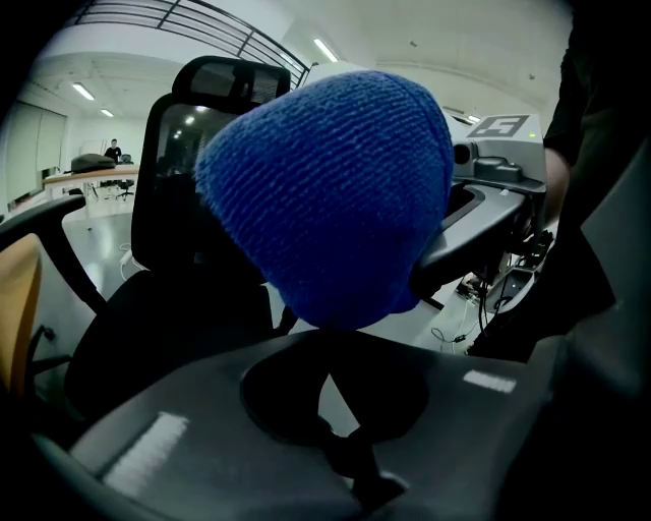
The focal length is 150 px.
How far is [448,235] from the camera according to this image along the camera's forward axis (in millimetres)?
81

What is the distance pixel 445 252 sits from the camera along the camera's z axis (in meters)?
0.075

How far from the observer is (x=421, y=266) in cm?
7.8

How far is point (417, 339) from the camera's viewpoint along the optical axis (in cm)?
127.8

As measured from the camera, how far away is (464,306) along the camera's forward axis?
84.27 inches

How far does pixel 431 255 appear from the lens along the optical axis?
7.7 cm

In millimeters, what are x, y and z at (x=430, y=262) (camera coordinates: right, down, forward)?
(57, 3, 77)

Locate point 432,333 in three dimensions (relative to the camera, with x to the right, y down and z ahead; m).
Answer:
(1.146, 0.851, 1.396)

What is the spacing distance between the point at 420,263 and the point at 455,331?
2.325 meters

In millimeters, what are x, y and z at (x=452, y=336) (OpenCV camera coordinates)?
(1475, 961, 1417)

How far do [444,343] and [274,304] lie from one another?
1765 millimetres

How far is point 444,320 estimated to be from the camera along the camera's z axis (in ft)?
5.488

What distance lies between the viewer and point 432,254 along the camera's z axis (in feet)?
0.253

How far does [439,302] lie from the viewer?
1890 mm
